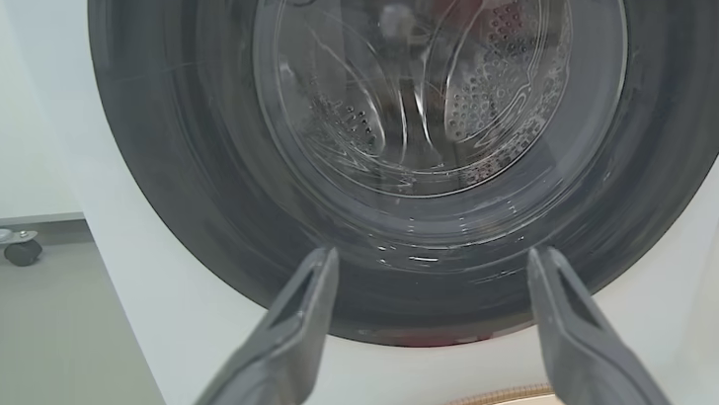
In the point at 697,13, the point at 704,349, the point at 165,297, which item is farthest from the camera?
the point at 704,349

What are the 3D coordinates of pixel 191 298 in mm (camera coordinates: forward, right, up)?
(454, -150, -88)

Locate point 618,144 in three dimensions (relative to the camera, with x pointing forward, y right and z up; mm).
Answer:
(403, 228, 52)

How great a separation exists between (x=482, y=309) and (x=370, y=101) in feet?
0.71

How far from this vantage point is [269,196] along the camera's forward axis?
0.41 meters

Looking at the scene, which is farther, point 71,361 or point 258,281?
point 71,361

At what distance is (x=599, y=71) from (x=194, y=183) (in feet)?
1.11

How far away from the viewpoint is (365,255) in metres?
0.43

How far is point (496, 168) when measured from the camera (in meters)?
0.45

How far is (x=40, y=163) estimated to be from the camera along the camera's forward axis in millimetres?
1165

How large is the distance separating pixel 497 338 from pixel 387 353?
118 millimetres

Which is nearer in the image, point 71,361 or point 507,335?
point 507,335

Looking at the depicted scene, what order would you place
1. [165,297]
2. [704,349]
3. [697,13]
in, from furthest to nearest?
[704,349], [165,297], [697,13]

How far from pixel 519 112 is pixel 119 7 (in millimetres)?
310

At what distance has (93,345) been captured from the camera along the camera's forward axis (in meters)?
0.88

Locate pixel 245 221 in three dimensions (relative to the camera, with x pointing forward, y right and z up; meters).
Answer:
(0.403, -0.089, -0.016)

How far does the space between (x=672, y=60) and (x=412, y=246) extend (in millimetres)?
266

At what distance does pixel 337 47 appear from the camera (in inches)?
15.52

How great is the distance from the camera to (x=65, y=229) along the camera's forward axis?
127.4 centimetres

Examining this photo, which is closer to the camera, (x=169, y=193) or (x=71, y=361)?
(x=169, y=193)

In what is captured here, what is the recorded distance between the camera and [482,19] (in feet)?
1.29

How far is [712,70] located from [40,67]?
0.50m

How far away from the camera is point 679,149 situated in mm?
385
